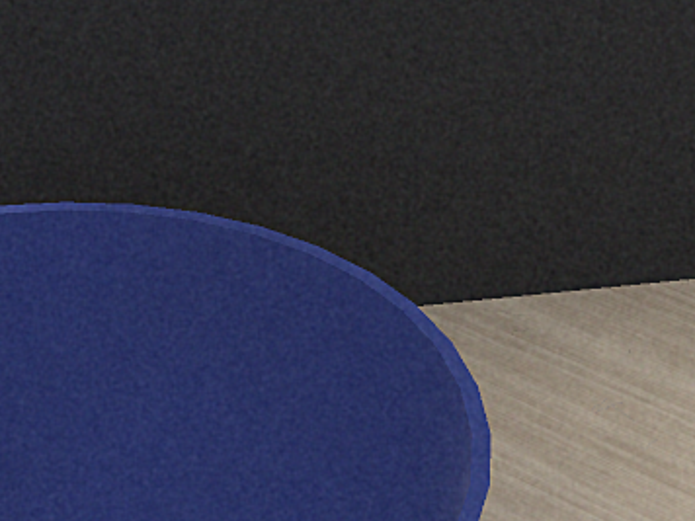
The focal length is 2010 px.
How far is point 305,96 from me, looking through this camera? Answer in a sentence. The estimated depth of point 305,96 from the camera is 0.429 m.
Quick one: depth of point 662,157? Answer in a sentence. The depth at point 662,157 is 0.452 m.
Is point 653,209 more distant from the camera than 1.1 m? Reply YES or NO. NO
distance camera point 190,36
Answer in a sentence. From where the picture was taken, point 190,36 is about 0.417 m away.
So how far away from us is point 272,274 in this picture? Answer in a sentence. The distance from the camera to point 272,274 is 0.374 m.
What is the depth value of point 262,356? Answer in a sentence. Along the camera's viewing axis, point 262,356 is 0.378 m out.
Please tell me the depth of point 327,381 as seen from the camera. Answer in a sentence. The depth at point 327,381 is 0.369 m.
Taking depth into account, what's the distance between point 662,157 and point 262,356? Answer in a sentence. The distance separating point 662,157 and point 262,356 is roughly 0.121 m.
